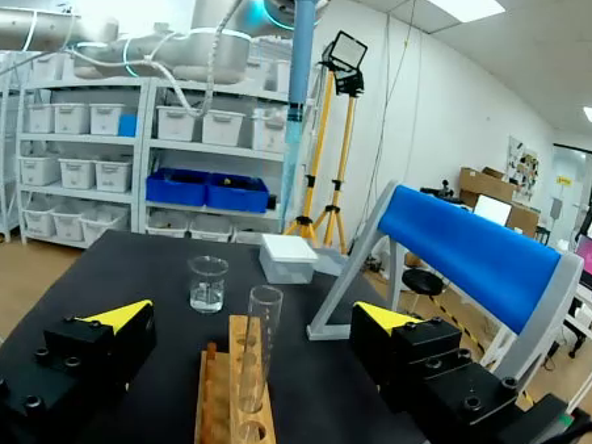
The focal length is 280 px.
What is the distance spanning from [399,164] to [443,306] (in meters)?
1.464

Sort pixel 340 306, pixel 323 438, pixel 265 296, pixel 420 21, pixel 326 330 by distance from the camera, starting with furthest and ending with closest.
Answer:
pixel 420 21
pixel 340 306
pixel 326 330
pixel 323 438
pixel 265 296

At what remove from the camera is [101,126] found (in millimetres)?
1539

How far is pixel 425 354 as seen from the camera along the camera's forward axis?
2.92 inches

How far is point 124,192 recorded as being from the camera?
5.697 ft

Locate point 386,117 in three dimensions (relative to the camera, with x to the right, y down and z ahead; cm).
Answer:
(93.1, -101.7, 253.1)

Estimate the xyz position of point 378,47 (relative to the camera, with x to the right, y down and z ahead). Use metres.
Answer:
(0.894, -1.703, 2.296)

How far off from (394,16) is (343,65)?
1.466 metres

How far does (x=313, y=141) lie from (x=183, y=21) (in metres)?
1.592

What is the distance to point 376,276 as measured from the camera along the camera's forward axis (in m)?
2.562

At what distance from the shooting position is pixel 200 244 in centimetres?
70.8

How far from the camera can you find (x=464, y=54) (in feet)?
8.307

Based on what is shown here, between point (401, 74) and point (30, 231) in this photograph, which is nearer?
point (30, 231)

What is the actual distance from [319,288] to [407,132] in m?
2.556

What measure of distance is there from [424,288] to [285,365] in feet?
5.024

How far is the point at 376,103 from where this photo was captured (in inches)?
96.44

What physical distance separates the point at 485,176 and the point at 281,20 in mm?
3215

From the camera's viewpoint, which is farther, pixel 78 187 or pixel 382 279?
pixel 382 279

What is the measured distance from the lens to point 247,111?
2084 millimetres

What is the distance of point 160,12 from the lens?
5.612ft

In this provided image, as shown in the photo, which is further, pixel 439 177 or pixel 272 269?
pixel 439 177

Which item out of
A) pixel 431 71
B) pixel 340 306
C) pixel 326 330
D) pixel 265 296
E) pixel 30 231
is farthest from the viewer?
pixel 431 71

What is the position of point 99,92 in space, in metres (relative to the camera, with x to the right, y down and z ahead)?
(-1.643, -1.108, 1.728)
